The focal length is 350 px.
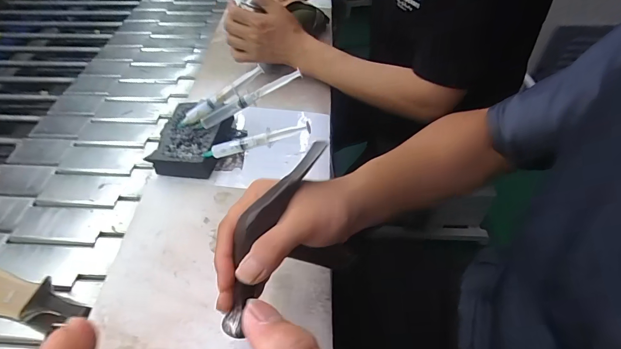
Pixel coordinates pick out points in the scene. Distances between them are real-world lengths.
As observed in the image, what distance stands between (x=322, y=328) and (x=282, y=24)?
0.457 metres

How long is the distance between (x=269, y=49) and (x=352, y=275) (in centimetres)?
39.3

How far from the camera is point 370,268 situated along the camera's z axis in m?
0.530

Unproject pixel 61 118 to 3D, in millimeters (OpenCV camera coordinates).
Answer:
(-472, -106, 659)

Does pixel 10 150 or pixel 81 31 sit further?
pixel 81 31

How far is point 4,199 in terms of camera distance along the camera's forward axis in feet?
1.752

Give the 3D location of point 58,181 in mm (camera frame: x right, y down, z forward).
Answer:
(-404, 12, 557)

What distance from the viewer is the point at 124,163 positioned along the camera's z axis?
58.0 centimetres

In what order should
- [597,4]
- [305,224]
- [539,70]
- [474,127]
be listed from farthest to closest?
[539,70], [597,4], [474,127], [305,224]

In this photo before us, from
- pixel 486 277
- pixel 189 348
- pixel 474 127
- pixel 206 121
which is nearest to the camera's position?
pixel 189 348

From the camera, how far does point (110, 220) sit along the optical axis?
19.84 inches

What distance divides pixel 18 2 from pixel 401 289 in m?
1.310

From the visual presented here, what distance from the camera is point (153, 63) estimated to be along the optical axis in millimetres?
793

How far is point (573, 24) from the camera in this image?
117.2cm

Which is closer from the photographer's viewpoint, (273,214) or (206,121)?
(273,214)

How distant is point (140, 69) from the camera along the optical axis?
77.3 cm

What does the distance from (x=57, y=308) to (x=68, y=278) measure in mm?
73

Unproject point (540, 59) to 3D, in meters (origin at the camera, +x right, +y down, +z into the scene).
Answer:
(0.833, -0.414, 1.257)

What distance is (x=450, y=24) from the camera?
0.586m

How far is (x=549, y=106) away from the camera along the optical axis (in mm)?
325

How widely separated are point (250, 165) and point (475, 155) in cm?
29.3

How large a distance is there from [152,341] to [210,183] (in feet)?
0.667

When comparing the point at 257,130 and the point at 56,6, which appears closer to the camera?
the point at 257,130
